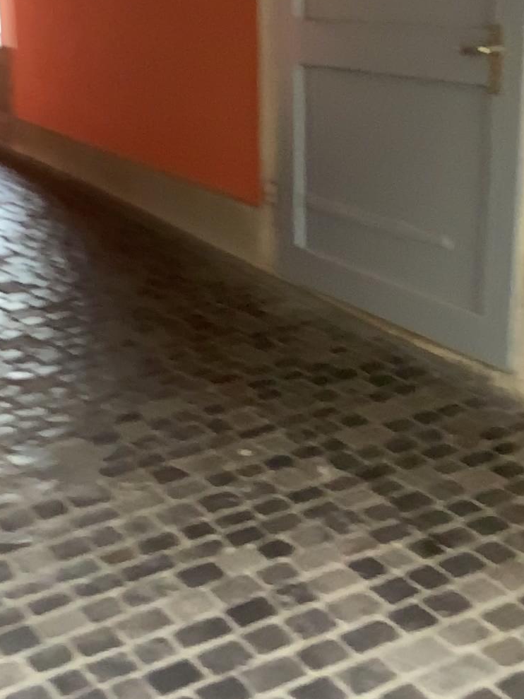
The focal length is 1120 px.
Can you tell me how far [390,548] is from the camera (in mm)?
2650

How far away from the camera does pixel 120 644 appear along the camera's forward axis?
2.31 m

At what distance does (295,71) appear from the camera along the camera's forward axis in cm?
408

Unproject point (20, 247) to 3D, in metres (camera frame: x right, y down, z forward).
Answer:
(-1.06, -0.45, 4.82)

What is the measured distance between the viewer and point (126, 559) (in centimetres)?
260

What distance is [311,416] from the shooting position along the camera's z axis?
10.9 feet

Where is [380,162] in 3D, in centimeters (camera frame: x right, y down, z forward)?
(40, -64, 377)

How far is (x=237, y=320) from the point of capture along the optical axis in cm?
402

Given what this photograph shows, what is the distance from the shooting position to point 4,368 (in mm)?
3609

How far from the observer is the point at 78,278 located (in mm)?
4433

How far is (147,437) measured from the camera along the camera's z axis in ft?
10.4

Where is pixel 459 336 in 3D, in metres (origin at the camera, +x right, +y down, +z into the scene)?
(0.63, -0.04, 3.61)

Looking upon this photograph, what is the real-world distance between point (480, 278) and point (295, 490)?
100cm
